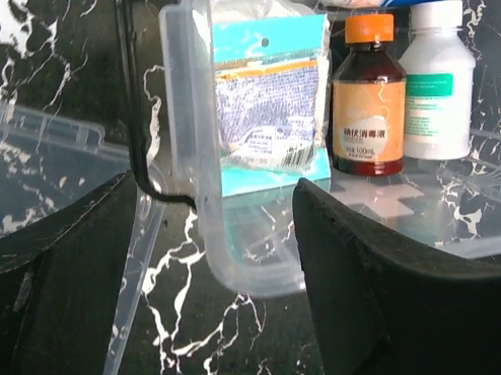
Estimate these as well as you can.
Input: If only the left half of the picture were blacked out, would the orange-capped brown bottle located at (367, 111) be mostly blacked out too?
Output: no
Input: In normalised coordinates running from -1 at the left edge to +1 at the right edge, is the orange-capped brown bottle located at (367, 111)'s horizontal coordinate positive or negative?
Output: positive
